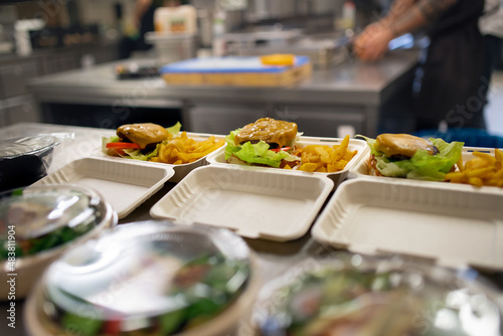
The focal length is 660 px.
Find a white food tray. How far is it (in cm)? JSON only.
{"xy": [246, 201], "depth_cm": 91.5}
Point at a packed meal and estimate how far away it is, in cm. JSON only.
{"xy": [283, 148], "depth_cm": 97.4}
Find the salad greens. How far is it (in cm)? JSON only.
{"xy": [420, 161], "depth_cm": 86.5}
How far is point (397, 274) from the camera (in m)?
0.673
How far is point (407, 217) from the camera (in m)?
0.844
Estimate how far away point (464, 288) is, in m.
0.660
